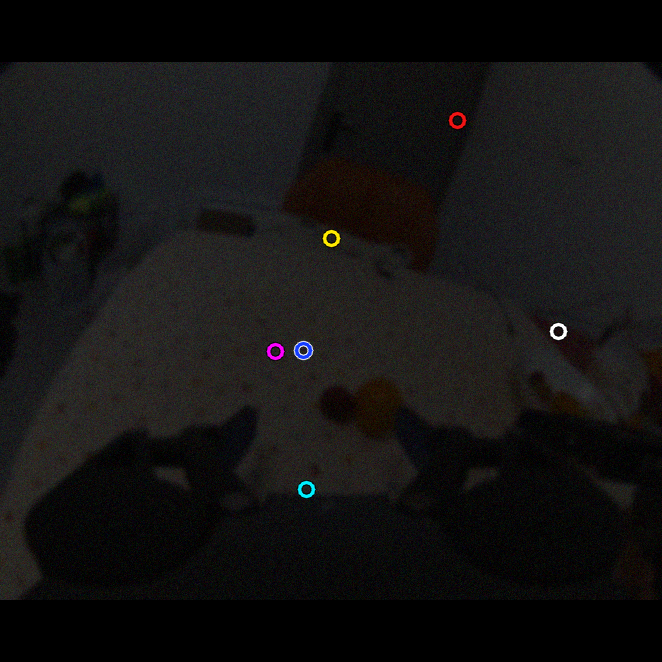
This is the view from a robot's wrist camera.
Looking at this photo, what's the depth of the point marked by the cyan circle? The camera is 17.0 centimetres from the point marked by the cyan circle.
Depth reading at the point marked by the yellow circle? Maybe 84.1 centimetres.
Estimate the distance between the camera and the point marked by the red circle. I'd estimate 137.1 centimetres.
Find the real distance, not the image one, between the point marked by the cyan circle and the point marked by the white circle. It comes to 75.6 centimetres.
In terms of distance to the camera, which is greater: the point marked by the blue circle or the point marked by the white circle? The point marked by the white circle, it's more distant.
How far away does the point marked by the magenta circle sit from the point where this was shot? The point marked by the magenta circle sits about 26.7 centimetres away.
